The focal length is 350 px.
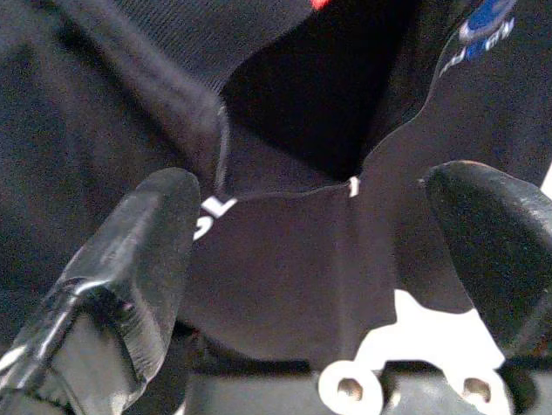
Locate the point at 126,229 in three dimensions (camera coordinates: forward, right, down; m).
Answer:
(0.065, -0.028, 0.004)

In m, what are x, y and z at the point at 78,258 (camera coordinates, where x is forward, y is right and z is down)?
(0.061, -0.034, 0.009)

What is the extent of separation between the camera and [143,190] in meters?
0.076

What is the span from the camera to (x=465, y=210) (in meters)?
0.083

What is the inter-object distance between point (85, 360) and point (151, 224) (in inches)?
1.00

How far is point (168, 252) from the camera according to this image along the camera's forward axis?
0.236ft

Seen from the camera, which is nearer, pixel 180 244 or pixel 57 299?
pixel 57 299

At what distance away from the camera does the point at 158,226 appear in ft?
0.229

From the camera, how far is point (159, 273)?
2.66 inches

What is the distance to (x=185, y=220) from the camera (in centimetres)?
8.2

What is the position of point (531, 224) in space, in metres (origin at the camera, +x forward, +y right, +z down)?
(0.063, 0.046, 0.003)

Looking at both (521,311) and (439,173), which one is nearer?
(521,311)

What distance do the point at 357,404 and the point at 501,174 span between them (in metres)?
0.059

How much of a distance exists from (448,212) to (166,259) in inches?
2.74

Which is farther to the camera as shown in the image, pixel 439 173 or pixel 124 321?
pixel 439 173

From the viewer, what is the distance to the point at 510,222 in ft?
0.224

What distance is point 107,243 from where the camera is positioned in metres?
0.063

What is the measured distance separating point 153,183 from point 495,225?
0.242 ft

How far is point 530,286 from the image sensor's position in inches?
2.58

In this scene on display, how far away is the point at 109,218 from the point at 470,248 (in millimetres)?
79
